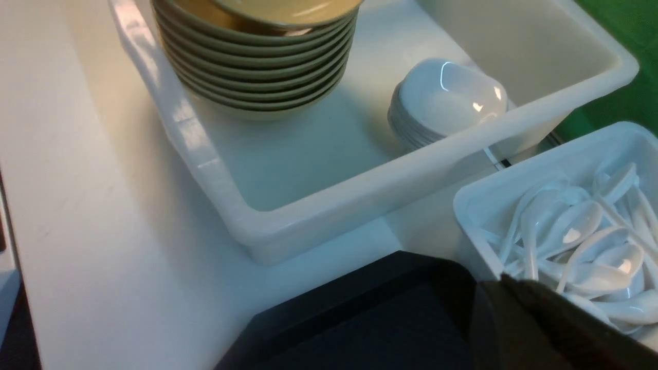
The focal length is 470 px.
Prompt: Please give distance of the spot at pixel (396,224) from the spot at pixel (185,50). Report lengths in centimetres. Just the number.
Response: 29.5

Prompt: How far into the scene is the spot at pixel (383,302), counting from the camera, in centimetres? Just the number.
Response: 49.1

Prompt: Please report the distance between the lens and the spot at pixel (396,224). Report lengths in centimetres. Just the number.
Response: 54.9

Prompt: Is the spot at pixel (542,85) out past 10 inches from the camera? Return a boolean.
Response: True

